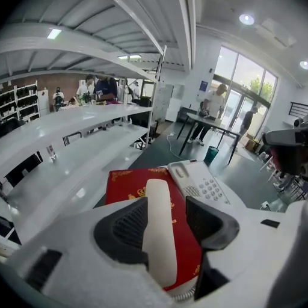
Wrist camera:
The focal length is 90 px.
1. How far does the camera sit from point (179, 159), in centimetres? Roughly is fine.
It's about 159 cm away.
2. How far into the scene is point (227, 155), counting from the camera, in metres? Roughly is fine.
I'd estimate 2.09 m.
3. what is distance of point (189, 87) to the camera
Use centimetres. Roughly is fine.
Point (189, 87) sits about 334 cm away.
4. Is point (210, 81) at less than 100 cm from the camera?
no
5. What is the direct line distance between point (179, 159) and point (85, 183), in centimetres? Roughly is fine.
Somewhere around 150 cm.
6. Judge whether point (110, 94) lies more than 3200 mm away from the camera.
no
